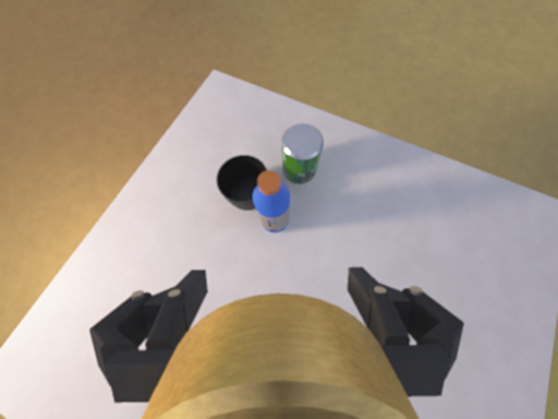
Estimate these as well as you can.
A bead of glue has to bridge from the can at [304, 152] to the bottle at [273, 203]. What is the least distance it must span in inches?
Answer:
2 inches.
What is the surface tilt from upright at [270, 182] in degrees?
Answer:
89 deg.
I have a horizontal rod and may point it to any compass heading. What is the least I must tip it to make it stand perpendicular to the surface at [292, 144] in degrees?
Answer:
89 deg.
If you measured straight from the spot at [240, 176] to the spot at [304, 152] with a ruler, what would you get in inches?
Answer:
6 inches.
